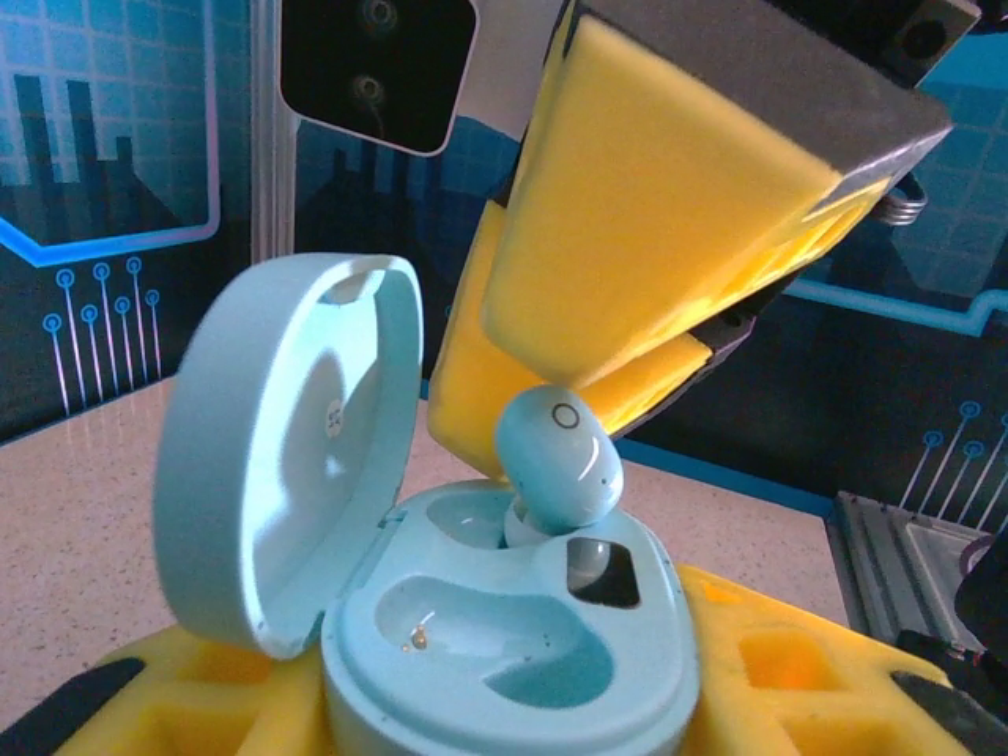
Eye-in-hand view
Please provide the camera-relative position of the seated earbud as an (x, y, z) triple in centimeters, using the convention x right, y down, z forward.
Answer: (0.7, 1.0, 7.7)
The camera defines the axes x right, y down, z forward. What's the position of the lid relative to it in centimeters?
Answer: (-2.4, 0.4, 6.9)
